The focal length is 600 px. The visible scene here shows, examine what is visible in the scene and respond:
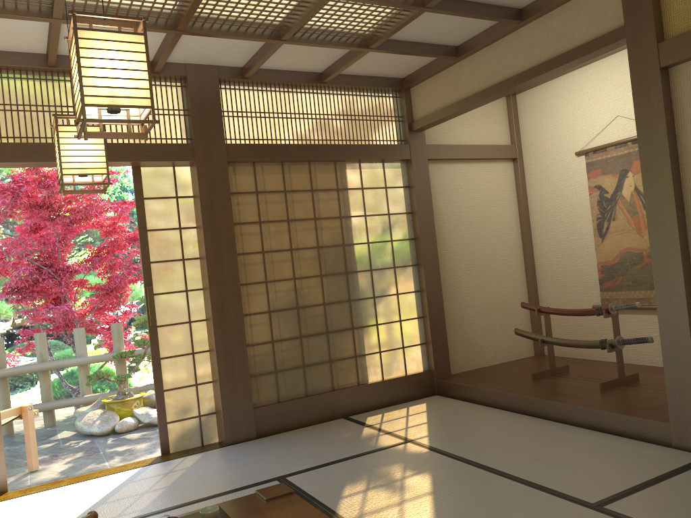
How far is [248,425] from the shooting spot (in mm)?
4727

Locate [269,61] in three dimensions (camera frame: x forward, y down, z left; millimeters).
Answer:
(4819, -1595, 611)

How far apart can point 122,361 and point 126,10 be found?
4393mm

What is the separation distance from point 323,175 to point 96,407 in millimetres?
3526

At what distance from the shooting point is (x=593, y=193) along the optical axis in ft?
18.3

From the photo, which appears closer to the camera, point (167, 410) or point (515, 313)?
point (167, 410)

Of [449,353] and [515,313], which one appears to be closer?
[449,353]

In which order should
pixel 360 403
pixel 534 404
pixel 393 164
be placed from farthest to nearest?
pixel 393 164 → pixel 360 403 → pixel 534 404

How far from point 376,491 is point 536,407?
1.74 metres

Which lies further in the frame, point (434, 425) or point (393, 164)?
point (393, 164)

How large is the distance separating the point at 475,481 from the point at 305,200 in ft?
9.05

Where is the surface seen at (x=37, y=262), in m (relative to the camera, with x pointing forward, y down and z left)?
(6.90, 0.04, 3.55)

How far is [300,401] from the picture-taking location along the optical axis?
4994mm

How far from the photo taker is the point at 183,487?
12.4 ft

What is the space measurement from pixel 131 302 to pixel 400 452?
7673 millimetres

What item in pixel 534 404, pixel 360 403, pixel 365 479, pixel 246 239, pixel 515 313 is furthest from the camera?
pixel 515 313

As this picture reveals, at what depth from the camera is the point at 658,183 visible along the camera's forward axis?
3.50 meters

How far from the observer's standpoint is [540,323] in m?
6.29

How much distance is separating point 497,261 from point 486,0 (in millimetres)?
2796

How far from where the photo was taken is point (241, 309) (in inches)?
187

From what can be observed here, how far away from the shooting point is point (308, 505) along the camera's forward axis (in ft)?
7.87

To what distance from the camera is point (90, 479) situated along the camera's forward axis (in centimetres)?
413

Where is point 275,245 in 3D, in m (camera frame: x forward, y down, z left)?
(5.03, -0.11, 0.59)
